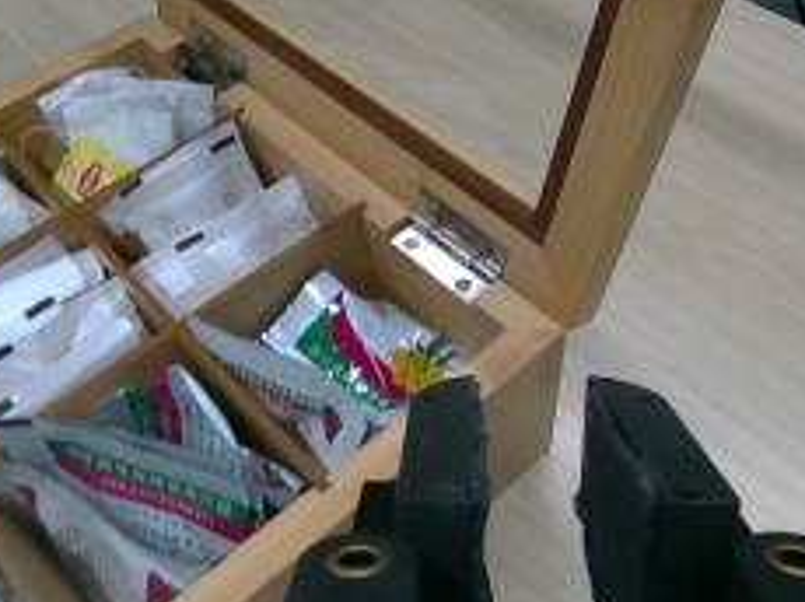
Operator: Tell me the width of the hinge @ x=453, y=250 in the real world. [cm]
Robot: Something like 2.0cm.
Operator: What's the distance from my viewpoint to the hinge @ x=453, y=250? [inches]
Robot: 9.3in from the camera.
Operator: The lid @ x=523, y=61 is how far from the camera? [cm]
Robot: Estimated at 40.4cm.
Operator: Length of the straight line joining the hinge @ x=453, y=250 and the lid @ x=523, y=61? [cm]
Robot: ~21.6cm
